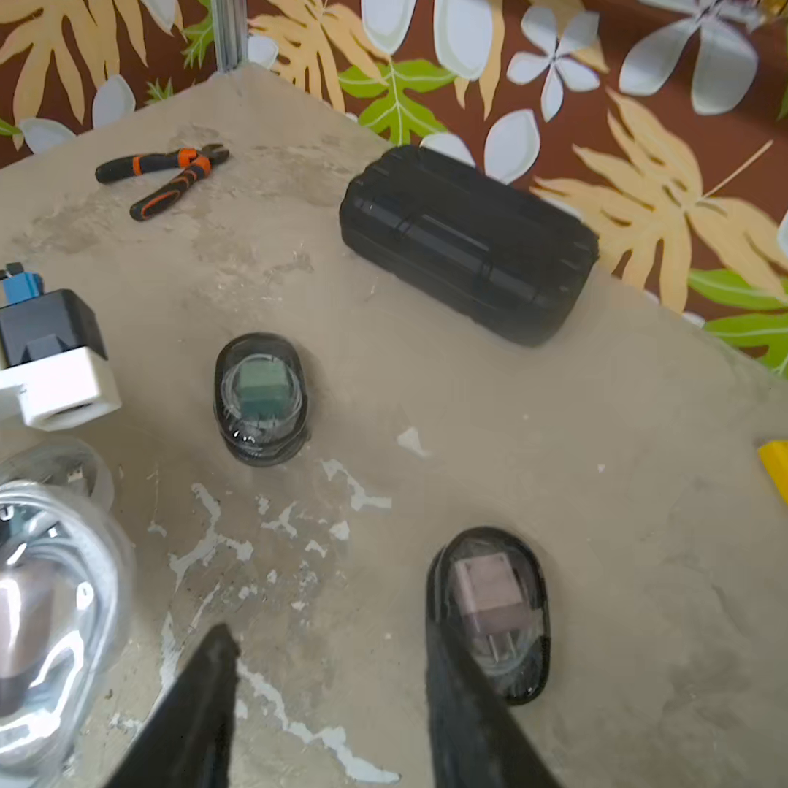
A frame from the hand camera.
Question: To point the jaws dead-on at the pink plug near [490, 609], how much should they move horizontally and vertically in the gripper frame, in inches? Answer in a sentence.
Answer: Shift 4.2 inches to the right and 7.4 inches down.

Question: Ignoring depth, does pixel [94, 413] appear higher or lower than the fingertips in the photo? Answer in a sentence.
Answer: In the photo, pixel [94, 413] appears higher than the fingertips.

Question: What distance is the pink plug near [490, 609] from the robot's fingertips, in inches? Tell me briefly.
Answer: Around 10.7 inches, I'd say.

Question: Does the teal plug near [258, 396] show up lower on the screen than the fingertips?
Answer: No.

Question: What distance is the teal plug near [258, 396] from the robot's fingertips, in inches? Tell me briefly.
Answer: Around 12.2 inches, I'd say.

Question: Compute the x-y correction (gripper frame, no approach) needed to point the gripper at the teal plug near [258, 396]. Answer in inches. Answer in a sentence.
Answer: In the gripper frame, pointing the fingers straight at the teal plug near [258, 396] calls for a shift of 2.3 inches to the left and 4.2 inches down.

